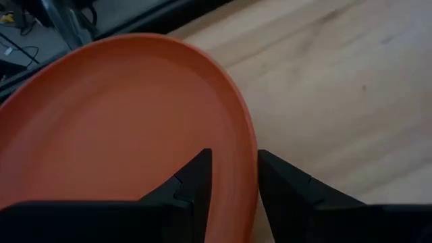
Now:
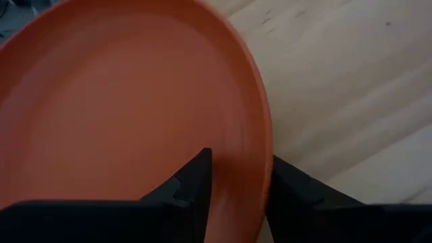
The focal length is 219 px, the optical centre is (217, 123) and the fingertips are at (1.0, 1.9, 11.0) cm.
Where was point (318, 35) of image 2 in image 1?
[305, 90]
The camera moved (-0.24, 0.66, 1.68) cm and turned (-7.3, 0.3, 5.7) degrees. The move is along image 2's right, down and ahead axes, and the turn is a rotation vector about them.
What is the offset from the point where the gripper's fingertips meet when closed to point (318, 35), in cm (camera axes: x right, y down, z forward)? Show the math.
Same point in image 1: (305, 90)
Lens distortion: small
Corrected for the turn = (305, 90) rotated by (7.3, -0.3, -5.7) degrees = (301, 52)
Parallax in x = 301 - 318 = -17 px
Pixels from centre = 301 - 217 = 84 px
Depth = (focal length * move right - pixels from centre * move ahead) / parallax = (219 * (-0.24) - 84 * 1.68) / (-17) = (-52.56 - 141.12) / (-17) = -193.68 / (-17) = 11.4 cm
Right of the camera = (x - centre x) * depth / focal length = (318 - 217) * 11.4 / 219 = 5.3 cm
Down from the camera = (y - centre y) * depth / focal length = (35 - 123) * 11.4 / 219 = -4.6 cm
From the fingertips = (right, down, depth) - fingertips = (5.3, -4.6, 11.4) - (1.0, 1.9, 11.0) = (4.3, -6.5, 0.4) cm
Between the fingers? no
